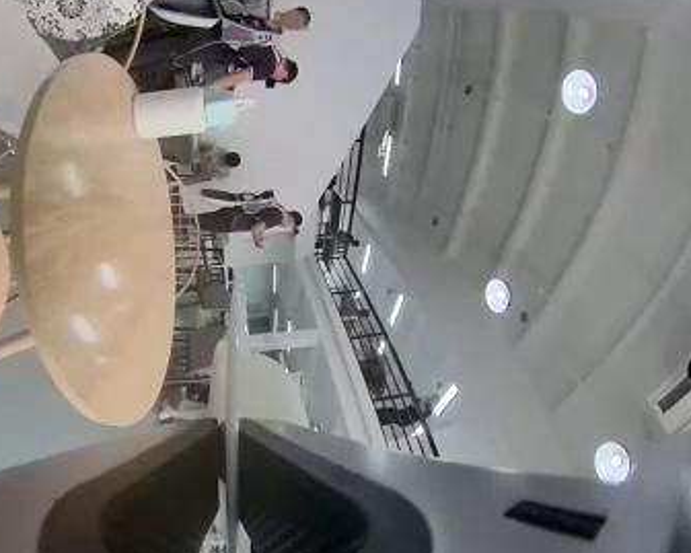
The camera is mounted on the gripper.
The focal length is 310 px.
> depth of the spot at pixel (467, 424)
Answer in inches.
around 191.5 inches
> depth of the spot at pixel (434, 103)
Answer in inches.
around 224.4 inches
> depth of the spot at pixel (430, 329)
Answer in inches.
around 231.7 inches
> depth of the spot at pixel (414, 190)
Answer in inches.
around 265.4 inches
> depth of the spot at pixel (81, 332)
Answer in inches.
around 8.7 inches
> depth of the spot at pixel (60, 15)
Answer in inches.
around 13.9 inches
